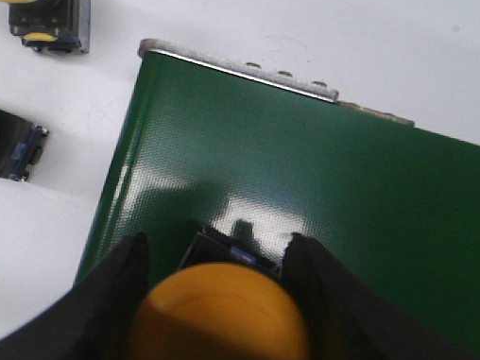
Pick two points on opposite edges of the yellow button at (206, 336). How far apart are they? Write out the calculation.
Physical span: about 3.8 cm
Opposite edges: (130, 336), (306, 336)
Span in the image = 306 - 130 = 176 px
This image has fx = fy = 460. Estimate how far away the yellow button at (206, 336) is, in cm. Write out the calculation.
Depth = focal length * physical span / span in the image = 460 * 3.8 / 176 = 9.9 cm
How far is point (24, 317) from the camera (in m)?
0.235
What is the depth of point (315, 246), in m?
0.121
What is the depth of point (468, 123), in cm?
26.0
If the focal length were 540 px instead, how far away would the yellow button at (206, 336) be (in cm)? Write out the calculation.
Depth = focal length * physical span / span in the image = 540 * 3.8 / 176 = 11.7 cm
